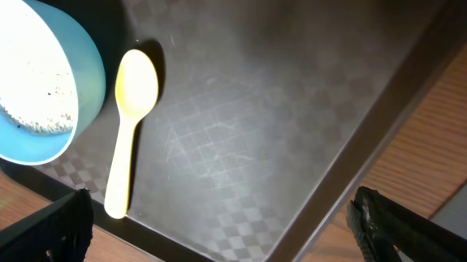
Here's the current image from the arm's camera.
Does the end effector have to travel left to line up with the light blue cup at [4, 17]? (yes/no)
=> yes
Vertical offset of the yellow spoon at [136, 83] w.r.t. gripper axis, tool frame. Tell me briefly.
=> Around 0.012 m up, I think.
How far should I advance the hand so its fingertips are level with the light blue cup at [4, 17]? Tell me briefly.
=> Estimated 0.113 m.
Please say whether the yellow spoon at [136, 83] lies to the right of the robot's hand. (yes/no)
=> no
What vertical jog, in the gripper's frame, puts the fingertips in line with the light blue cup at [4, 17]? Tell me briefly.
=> You'd move 0.058 m up.
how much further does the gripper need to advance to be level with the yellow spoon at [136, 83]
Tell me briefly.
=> I'd say 0.113 m.
